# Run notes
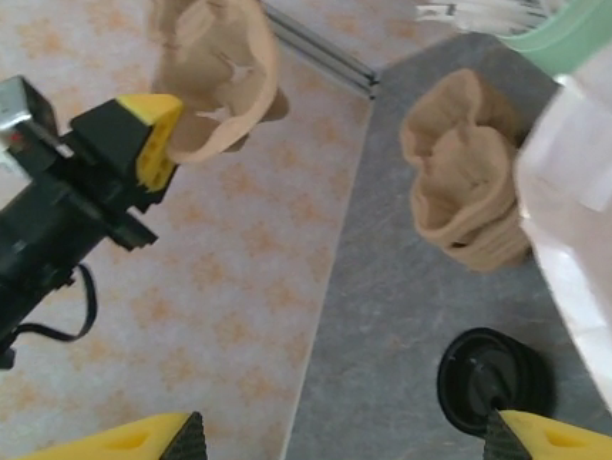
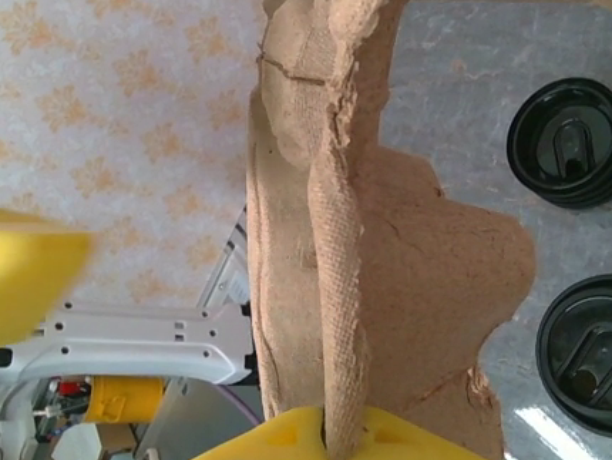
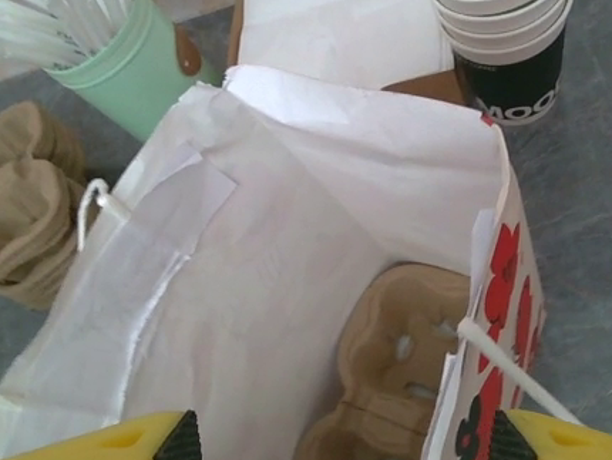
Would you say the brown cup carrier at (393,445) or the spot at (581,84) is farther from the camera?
The spot at (581,84) is the more distant one.
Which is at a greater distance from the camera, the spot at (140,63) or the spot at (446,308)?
The spot at (140,63) is the more distant one.
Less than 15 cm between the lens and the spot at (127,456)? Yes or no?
yes
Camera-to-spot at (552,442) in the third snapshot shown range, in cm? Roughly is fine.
The depth is 8 cm.
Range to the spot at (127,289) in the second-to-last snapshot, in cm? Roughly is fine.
Depth: 82 cm.
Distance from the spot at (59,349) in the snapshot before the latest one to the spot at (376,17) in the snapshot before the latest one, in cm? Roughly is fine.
Best guess: 42 cm.
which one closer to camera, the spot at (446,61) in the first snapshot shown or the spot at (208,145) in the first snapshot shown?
Should be the spot at (208,145) in the first snapshot shown.
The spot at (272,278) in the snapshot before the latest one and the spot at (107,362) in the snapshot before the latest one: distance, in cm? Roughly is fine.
Somewhere around 38 cm.
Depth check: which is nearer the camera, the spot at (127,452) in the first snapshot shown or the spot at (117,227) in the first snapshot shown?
The spot at (127,452) in the first snapshot shown is closer.
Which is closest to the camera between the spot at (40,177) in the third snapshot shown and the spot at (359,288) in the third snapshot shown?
The nearer one is the spot at (359,288) in the third snapshot shown.
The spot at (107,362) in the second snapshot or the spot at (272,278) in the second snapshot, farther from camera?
The spot at (107,362) in the second snapshot, I'd say.
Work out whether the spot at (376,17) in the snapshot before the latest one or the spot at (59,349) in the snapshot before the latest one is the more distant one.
the spot at (59,349) in the snapshot before the latest one
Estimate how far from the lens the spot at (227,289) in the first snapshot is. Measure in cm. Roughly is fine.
About 84 cm from the camera.
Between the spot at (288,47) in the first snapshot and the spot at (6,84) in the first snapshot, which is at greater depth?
The spot at (288,47) in the first snapshot is deeper.
